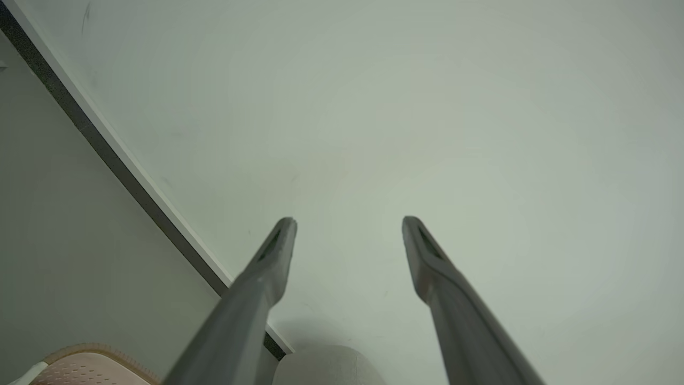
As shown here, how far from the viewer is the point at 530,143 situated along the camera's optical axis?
58.9 centimetres

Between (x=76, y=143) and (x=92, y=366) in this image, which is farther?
(x=76, y=143)

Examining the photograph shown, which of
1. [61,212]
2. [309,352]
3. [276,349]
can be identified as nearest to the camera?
[61,212]

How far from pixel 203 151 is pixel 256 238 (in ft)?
0.817

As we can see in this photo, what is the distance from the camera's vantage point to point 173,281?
2.089ft

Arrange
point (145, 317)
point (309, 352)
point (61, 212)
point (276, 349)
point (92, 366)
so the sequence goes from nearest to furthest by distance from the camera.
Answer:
point (92, 366) < point (61, 212) < point (145, 317) < point (309, 352) < point (276, 349)

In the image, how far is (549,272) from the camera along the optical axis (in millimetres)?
742

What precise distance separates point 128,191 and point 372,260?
636 mm

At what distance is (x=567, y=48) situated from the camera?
0.505 m

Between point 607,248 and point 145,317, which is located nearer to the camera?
point 145,317

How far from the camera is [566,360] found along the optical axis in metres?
0.909

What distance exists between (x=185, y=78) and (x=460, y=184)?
652 mm

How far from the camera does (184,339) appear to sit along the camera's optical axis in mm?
594

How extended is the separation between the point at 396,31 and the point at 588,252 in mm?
795

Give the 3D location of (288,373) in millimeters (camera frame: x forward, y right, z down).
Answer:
(659, -138, 440)

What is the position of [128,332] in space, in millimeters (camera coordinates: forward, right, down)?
(493, -421, 257)

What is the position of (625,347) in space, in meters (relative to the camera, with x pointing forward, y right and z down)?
(0.894, 1.058, 0.543)

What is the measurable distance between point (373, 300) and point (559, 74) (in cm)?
71.7

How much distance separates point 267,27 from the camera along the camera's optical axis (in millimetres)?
491

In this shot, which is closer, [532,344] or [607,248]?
[607,248]

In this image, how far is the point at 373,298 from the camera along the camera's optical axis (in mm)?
774

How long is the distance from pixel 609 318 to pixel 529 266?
43.2 centimetres

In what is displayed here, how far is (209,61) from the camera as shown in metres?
0.512
